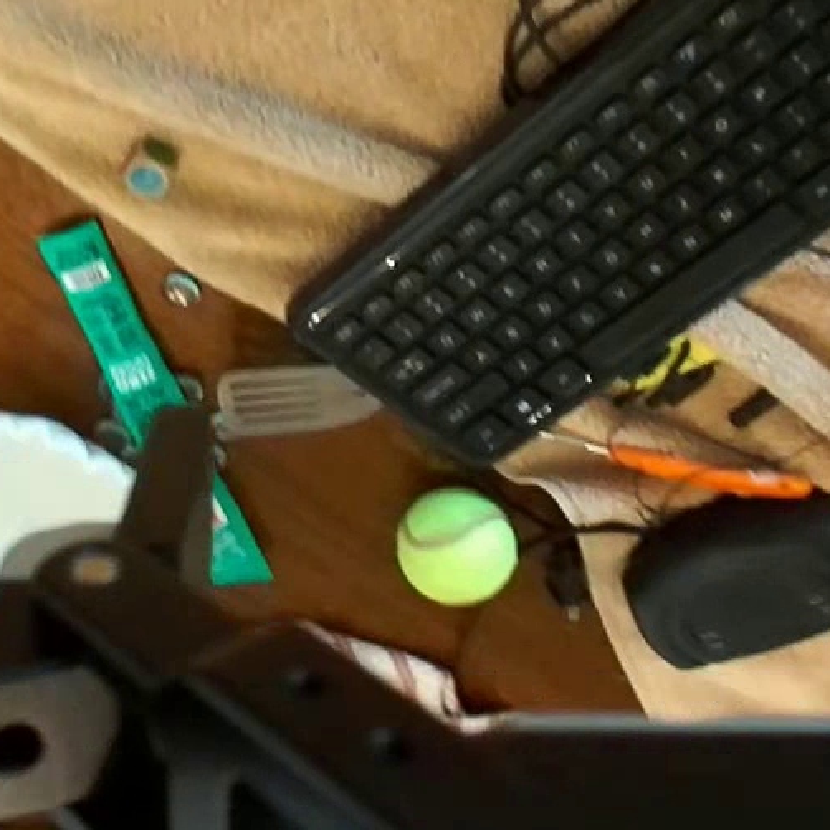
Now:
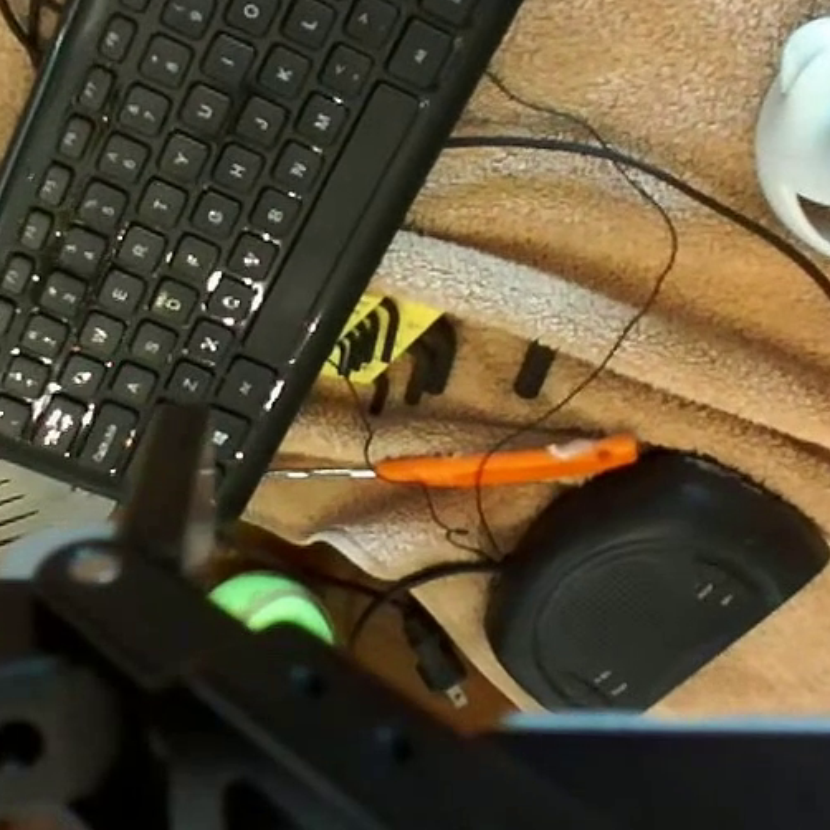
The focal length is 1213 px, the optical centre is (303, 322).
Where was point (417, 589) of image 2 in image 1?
[585, 535]
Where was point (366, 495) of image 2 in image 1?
[581, 460]
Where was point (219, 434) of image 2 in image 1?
[524, 404]
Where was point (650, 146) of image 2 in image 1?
out of view
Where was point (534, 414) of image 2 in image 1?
[734, 437]
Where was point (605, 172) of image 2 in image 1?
out of view
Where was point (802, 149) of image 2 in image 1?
out of view
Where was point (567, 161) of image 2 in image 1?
out of view
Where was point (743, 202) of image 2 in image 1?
out of view
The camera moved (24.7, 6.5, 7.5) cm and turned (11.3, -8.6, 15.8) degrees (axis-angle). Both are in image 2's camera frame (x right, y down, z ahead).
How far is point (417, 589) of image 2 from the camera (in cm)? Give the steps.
In image 1: (585, 535)
Lens distortion: small
With the camera's turn undone = (585, 535) rotated by (-11.3, 8.6, -15.8) degrees = (892, 687)
Disparity in x = 892 - 417 = 475 px
Pixels from centre = 892 - 303 = 589 px
Depth = (focal length × move right - pixels from centre × move ahead) / disparity = (1213 × 24.7 - 589 × 7.5) / 475 = (29961.1 - 4417.5) / 475 = 25543.6 / 475 = 53.8 cm
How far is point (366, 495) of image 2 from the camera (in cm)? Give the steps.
In image 1: (581, 460)
Lens distortion: small
With the camera's turn undone = (581, 460) rotated by (-11.3, 8.6, -15.8) degrees = (859, 605)
Disparity in x = 859 - 366 = 493 px
Pixels from centre = 859 - 303 = 556 px
Depth = (focal length × move right - pixels from centre × move ahead) / disparity = (1213 × 24.7 - 556 × 7.5) / 493 = (29961.1 - 4170) / 493 = 25791.1 / 493 = 52.3 cm
